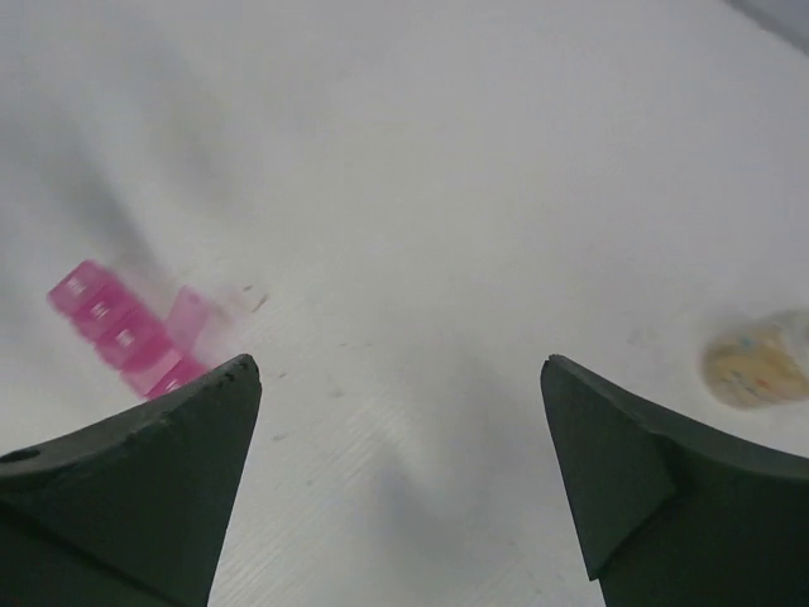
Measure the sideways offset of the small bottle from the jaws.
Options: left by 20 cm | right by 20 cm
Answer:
right by 20 cm
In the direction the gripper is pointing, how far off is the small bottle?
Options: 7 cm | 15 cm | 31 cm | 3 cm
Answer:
7 cm
